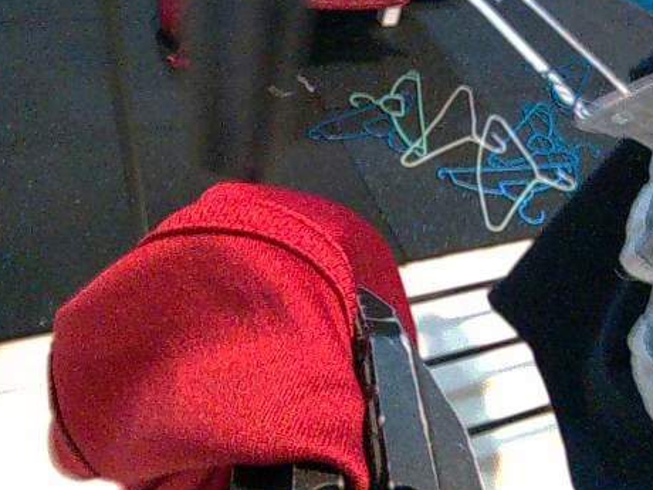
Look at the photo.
Question: Tell me how far it is between the spot at pixel 389,154 and the spot at pixel 462,460. Use cm. A rough figure will do.
Answer: approx. 124 centimetres

Question: What's the camera depth reading for the spot at pixel 462,460, in cm? A rough figure will do.
Answer: approx. 7 centimetres

Question: When you look at this picture and think about how far things are from the camera, which would you say is nearer, the spot at pixel 479,379 or the spot at pixel 389,154?
Answer: the spot at pixel 479,379

Question: How far off is the spot at pixel 190,445 from the spot at pixel 479,379, in cm? A rough figure will do.
Answer: approx. 95 centimetres

